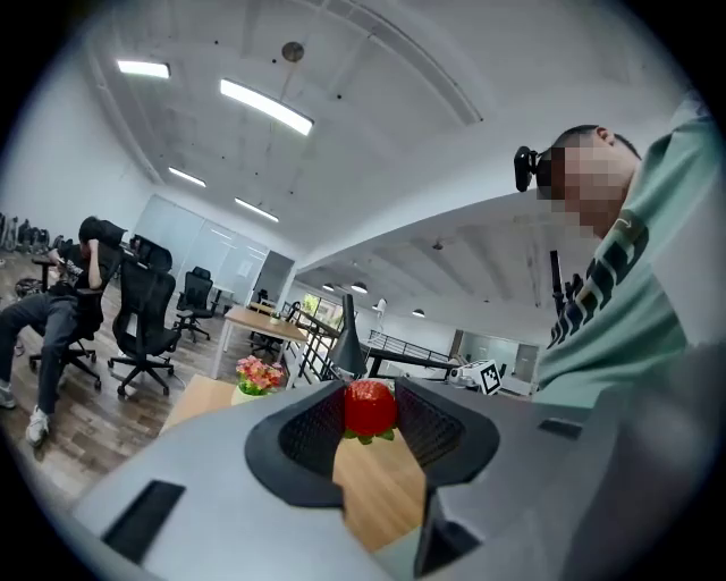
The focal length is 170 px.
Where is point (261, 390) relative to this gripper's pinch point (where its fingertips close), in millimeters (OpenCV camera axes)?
(-354, 269, 355)

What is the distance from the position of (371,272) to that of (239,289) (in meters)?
4.853

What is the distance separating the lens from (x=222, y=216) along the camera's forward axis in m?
3.807

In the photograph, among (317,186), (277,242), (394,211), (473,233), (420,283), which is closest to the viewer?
(394,211)

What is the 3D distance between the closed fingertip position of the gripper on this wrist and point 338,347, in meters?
0.483

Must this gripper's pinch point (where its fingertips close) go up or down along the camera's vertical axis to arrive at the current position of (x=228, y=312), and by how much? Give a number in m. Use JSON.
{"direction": "down", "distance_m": 0.175}

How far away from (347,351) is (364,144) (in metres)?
2.892

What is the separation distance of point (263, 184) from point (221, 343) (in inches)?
168.06

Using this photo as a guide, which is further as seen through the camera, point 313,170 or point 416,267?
point 416,267

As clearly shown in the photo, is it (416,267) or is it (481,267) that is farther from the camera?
(416,267)

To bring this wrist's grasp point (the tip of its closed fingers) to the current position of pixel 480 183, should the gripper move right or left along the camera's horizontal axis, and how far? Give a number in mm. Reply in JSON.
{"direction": "right", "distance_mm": 809}

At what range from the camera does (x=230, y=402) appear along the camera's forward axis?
0.437 meters

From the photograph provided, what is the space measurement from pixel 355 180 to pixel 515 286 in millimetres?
4829

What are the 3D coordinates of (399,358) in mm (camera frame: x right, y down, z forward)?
(315, 629, 1575)

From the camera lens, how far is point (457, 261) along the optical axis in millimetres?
4137

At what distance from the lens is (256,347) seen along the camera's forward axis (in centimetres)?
282.0

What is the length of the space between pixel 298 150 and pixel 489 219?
3334mm

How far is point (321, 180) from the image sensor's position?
3.188m

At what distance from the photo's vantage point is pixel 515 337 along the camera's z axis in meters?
4.640

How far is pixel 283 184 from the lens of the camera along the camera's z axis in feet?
11.766

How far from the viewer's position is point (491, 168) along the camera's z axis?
938 mm

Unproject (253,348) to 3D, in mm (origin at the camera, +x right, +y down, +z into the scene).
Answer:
(-2080, 1031, 2725)

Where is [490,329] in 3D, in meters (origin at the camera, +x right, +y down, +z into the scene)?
(4.446, 1.331, 5.336)

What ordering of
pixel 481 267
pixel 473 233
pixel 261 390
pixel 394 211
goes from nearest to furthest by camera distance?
pixel 261 390
pixel 394 211
pixel 473 233
pixel 481 267

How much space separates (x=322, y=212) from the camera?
14.249ft

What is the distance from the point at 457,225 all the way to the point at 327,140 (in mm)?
2546

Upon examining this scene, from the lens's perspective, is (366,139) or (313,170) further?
(313,170)
